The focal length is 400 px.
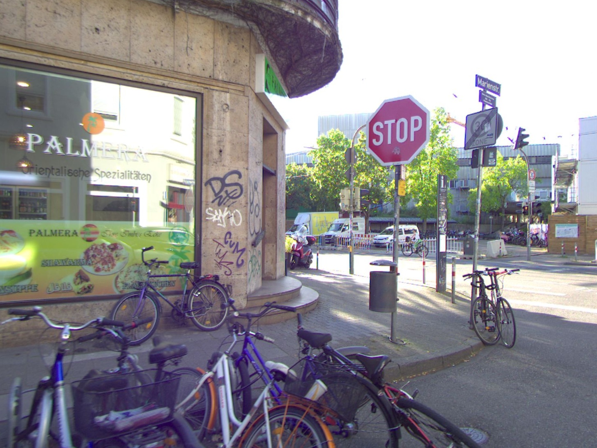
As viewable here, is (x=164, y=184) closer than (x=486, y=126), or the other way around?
(x=486, y=126)

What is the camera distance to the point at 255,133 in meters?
6.68

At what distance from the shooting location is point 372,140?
5.78m

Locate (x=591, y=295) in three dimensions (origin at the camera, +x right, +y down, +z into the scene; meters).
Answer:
(7.06, 1.66, 10.24)

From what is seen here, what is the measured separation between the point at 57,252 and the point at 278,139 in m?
4.97

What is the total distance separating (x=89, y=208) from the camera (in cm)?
908

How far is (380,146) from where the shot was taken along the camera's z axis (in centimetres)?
572

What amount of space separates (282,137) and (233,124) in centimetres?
317

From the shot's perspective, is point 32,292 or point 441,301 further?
point 441,301

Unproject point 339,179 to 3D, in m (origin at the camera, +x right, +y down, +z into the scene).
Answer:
(3.94, -4.15, 39.21)

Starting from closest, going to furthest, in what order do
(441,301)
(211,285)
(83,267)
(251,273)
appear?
(83,267)
(211,285)
(251,273)
(441,301)

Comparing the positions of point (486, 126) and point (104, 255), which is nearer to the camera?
point (104, 255)

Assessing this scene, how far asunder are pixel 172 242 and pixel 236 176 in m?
1.33

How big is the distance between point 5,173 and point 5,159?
2.57ft

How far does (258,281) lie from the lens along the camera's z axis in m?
7.95

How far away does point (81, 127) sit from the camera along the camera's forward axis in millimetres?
4820

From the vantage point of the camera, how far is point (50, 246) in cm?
470

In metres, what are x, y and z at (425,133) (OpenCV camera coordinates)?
(1.64, -1.13, 5.37)

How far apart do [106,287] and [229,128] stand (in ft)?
9.01

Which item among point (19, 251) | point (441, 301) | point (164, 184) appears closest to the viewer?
point (19, 251)

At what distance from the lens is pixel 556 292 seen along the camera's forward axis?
1060 centimetres

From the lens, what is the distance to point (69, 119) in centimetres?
673

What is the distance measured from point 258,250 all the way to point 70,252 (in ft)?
11.1
